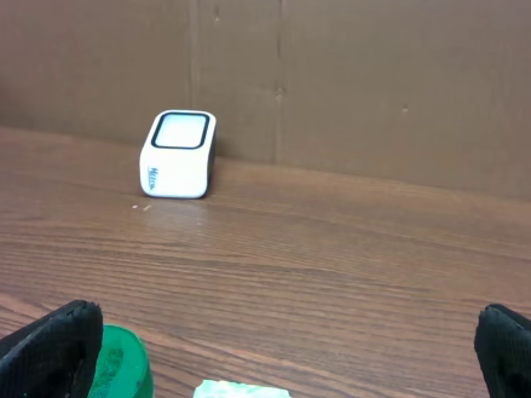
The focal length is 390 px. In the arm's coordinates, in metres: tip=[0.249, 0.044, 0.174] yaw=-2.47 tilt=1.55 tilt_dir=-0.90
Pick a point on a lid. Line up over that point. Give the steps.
Lid: at (122, 375)
Going straight down, the gripper lands: below the image
Error right in the image ≈ -0.078 m
Error up in the image ≈ 0.061 m
Image right, in the arm's axes = (cos(yaw), sin(yaw)) = (cos(-2.47), sin(-2.47)) = (-0.783, -0.622)
Image up, in the arm's axes = (-sin(yaw), cos(yaw)) = (0.622, -0.783)
Move = error right × image right + error up × image up = -0.078 × (-0.783, -0.622) + 0.061 × (0.622, -0.783) = (0.099, 0.001) m
Target = tip + move = (0.249, 0.044) + (0.099, 0.001) = (0.348, 0.045) m
Distance to move = √(0.099² + 0.001²) = 0.099 m
Lined up before moving (within 0.02 m)? 0.099 ≥ 0.02, so no
